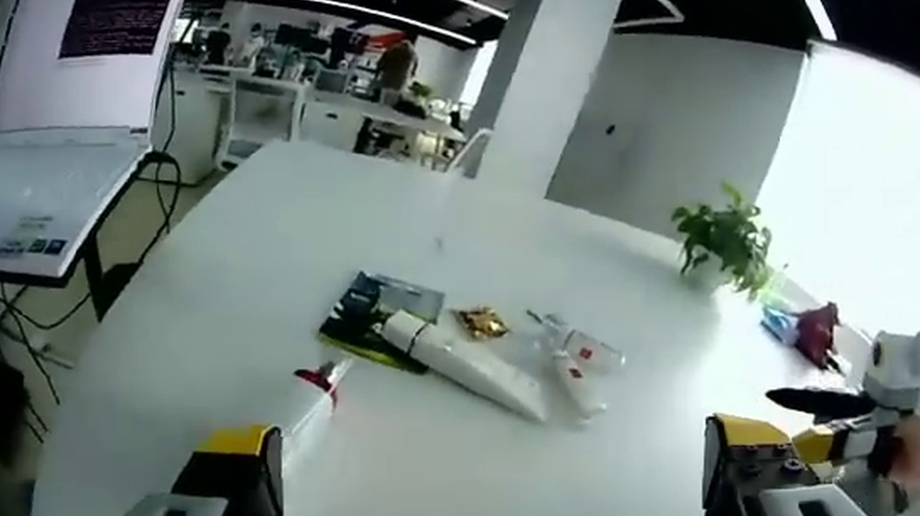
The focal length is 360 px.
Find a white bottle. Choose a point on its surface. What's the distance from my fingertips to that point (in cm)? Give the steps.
Where the fingertips would meet: at (481, 398), depth ~ 12.4 cm
White bottle: at (456, 358), depth ~ 34.2 cm
Ahead = object depth - fingertip depth = 34.2 - 12.4 = 21.8 cm
Right of the fingertips ~ -2.9 cm
Down from the fingertips ~ 4.5 cm
Distance = sqrt(ahead**2 + right**2 + down**2) = sqrt(21.8**2 + (-2.9)**2 + 4.5**2) = 22.4 cm
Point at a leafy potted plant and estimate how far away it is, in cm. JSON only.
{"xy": [726, 245], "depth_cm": 91.1}
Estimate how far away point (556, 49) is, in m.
2.607
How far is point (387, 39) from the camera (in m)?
4.863
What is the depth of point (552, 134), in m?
3.024
